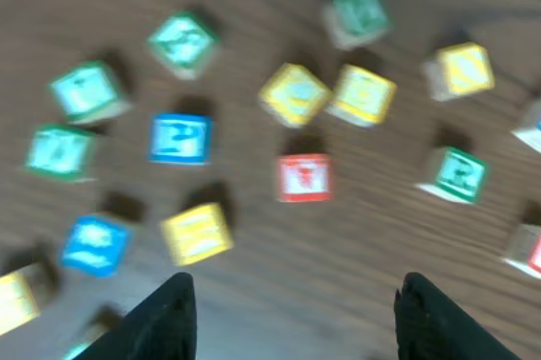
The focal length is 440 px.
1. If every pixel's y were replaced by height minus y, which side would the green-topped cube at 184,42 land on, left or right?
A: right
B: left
B: left
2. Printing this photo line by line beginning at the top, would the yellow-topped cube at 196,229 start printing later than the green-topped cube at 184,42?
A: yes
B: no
A: yes
